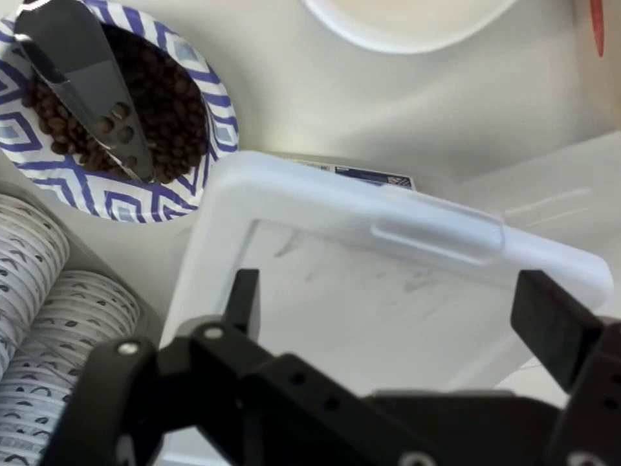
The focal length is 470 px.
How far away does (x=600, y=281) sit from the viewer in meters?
0.224

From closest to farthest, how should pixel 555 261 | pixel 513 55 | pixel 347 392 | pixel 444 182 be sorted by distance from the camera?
pixel 347 392 < pixel 555 261 < pixel 513 55 < pixel 444 182

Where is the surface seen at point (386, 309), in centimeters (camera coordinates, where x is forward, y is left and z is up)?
(24.9, -4.0, -4.0)

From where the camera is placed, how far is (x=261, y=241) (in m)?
0.213

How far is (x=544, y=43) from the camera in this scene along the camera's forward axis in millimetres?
277

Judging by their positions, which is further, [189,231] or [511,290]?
[189,231]

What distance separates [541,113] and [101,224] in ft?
1.076

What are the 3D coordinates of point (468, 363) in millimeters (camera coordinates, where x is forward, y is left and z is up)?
(281, -92, -76)

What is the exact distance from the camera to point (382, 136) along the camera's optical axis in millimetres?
318

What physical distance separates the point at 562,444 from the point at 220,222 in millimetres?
154

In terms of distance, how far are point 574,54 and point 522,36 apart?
3.4 centimetres

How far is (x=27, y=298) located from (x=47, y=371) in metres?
0.057

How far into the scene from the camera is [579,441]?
0.074m

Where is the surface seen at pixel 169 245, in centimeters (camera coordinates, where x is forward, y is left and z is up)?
(38.9, 11.7, -1.0)

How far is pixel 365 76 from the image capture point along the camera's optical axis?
290 millimetres

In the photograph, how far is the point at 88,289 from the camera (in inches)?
15.59

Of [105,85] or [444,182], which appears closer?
[105,85]

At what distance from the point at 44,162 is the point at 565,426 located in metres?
0.317

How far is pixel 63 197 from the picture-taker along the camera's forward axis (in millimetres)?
310

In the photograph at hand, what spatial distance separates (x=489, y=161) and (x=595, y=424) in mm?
275

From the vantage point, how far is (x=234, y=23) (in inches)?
10.60

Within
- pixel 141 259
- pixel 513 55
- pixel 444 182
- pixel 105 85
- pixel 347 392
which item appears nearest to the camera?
pixel 347 392

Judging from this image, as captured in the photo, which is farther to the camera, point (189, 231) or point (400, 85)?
point (189, 231)
